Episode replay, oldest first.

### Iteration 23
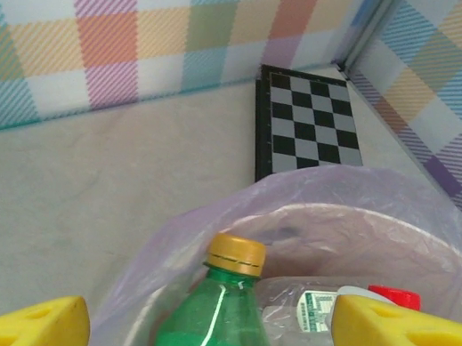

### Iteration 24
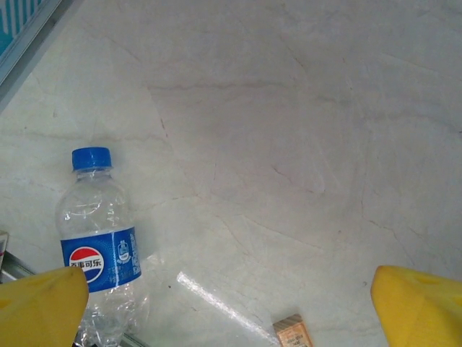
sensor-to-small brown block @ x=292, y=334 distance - 26.4 cm.
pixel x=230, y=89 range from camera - 26.5 cm.
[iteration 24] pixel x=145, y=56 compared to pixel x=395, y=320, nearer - Pixel x=395, y=320.
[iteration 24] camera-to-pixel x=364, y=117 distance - 27.4 cm.
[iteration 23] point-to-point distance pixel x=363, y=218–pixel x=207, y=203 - 33.9 cm.
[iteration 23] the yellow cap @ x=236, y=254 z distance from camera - 17.7 cm.
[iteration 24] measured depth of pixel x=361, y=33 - 26.9 cm.
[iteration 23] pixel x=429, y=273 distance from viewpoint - 25.5 cm.
